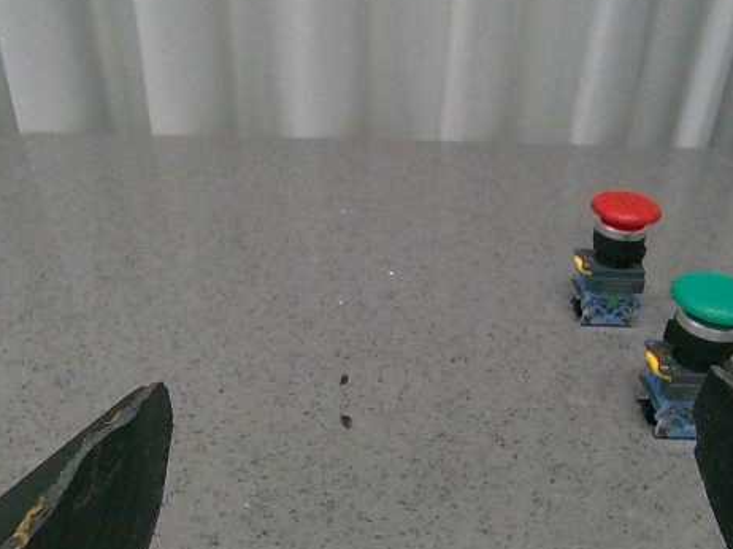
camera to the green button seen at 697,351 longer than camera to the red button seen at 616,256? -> no
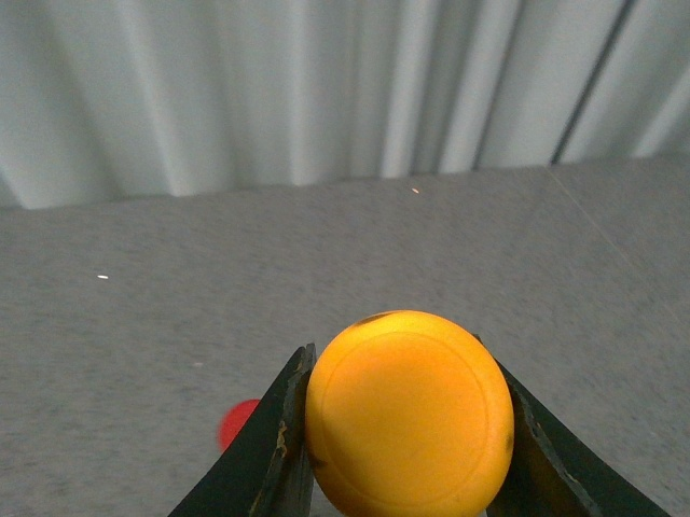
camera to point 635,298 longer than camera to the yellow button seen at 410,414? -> yes
